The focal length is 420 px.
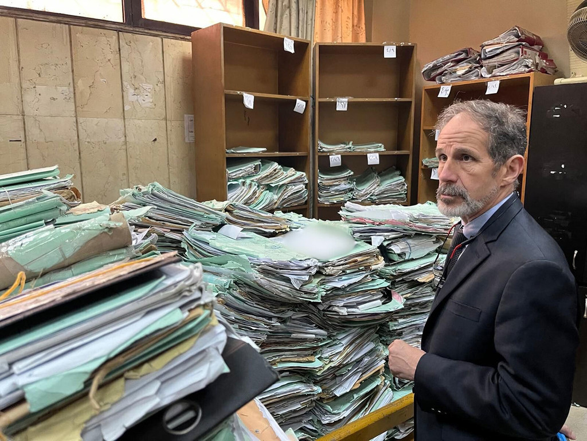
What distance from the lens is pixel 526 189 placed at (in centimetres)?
264

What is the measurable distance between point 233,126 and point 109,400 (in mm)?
2859

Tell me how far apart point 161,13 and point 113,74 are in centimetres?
57

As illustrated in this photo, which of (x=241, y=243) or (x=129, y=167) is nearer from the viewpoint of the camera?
(x=241, y=243)

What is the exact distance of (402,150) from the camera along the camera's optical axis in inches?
145

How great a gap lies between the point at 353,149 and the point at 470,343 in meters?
2.57

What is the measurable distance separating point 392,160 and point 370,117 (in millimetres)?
438

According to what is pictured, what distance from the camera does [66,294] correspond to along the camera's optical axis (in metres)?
0.48

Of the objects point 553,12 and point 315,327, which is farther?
point 553,12

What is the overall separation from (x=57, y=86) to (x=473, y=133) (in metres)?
2.33

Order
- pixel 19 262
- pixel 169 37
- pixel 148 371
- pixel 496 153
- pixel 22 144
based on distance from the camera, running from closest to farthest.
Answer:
pixel 148 371 < pixel 19 262 < pixel 496 153 < pixel 22 144 < pixel 169 37

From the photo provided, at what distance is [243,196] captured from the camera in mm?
2758

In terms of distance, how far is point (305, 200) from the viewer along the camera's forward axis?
3.20 meters

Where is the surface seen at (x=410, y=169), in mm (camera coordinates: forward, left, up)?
(3572, -1001, 433)

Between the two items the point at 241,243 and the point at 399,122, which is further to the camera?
the point at 399,122

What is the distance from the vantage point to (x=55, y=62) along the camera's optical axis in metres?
2.41

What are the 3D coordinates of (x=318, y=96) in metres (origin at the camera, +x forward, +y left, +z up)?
(3.31, -0.20, 0.98)

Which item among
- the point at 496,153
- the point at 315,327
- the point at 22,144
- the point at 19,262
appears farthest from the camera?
the point at 22,144

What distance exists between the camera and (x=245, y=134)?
3.23 meters

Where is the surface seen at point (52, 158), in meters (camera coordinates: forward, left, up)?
(2.46, 1.41, 0.36)

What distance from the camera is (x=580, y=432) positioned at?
2.31m

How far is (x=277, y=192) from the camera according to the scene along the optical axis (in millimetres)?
2971

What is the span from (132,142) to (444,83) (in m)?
2.33
